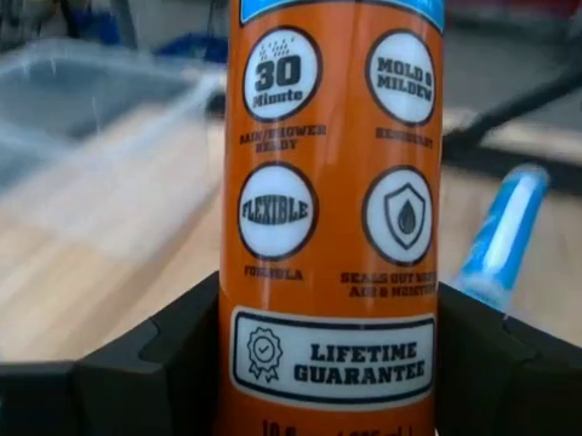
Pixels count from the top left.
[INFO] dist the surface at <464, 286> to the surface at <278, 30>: 33.3cm
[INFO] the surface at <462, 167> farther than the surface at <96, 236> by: 15.0cm
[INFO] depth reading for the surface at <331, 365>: 6.7cm
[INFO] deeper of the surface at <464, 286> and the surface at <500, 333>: The surface at <464, 286>
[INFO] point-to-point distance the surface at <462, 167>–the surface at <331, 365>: 54.7cm
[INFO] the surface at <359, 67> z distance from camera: 7.0cm
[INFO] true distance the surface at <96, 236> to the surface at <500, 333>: 41.1cm
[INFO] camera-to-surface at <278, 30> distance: 7.4cm
